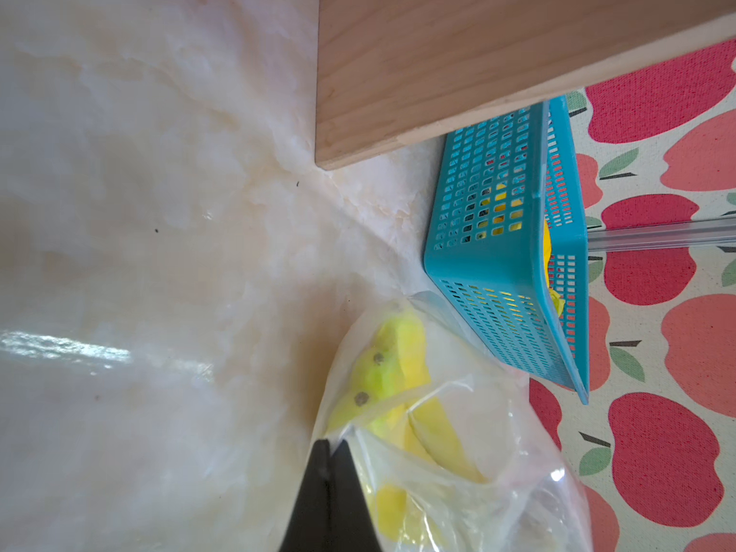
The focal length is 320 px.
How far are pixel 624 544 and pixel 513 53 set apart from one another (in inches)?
30.64

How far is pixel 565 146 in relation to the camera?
1.412 feet

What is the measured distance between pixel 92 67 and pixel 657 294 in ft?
2.876

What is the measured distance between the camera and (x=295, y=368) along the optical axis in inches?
7.35

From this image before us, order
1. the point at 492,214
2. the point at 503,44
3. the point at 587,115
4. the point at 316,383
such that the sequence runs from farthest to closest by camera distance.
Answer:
1. the point at 587,115
2. the point at 492,214
3. the point at 316,383
4. the point at 503,44

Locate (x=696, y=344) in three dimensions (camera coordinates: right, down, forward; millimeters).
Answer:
(567, 113, 637)

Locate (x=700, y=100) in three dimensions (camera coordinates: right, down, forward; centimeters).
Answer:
(40.1, -20.1, 44.3)

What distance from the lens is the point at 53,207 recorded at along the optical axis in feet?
0.323

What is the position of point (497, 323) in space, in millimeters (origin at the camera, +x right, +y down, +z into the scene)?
(130, 46, 353)

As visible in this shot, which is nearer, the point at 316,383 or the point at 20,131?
the point at 20,131

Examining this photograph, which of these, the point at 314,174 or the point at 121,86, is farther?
the point at 314,174

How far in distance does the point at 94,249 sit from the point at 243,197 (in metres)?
0.070

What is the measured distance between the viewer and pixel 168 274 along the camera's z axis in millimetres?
129

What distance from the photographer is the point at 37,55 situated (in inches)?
3.78

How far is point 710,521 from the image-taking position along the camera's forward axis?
1.856 feet

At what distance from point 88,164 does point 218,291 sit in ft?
0.226

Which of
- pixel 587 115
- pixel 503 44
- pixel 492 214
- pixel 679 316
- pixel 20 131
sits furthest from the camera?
pixel 679 316

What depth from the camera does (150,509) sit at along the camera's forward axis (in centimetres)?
12.1

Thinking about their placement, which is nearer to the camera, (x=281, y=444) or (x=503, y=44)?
(x=503, y=44)

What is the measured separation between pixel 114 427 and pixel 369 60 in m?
0.208

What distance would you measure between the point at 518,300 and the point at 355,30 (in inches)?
8.79

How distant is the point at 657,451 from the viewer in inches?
24.36

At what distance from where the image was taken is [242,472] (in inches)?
6.12
